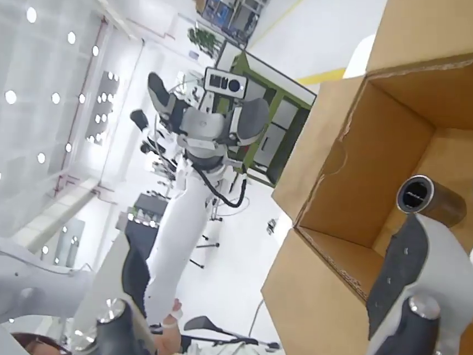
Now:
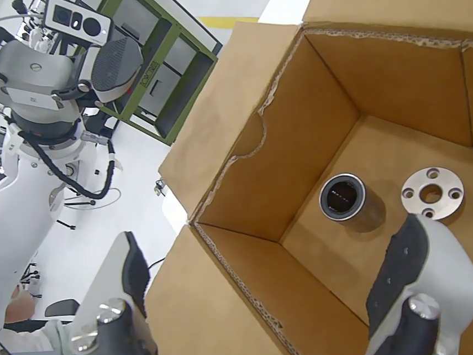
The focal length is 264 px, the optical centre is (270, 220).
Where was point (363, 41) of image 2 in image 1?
[409, 75]
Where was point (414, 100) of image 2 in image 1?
[467, 107]
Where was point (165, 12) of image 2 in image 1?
[271, 83]
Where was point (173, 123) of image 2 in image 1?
[281, 170]
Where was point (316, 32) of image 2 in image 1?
[376, 77]
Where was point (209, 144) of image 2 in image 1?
[307, 169]
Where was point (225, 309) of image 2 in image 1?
[320, 278]
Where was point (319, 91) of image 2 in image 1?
[388, 117]
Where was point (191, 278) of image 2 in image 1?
[297, 263]
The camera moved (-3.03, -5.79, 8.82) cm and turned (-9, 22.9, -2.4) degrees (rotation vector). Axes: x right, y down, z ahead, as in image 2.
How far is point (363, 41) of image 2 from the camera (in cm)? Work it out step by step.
In image 1: (409, 75)
Lens distortion: too large to triangulate
Depth ≈ 21.0 cm
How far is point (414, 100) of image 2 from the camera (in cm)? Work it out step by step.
In image 1: (467, 107)
Lens distortion: too large to triangulate
Depth ≈ 24.7 cm
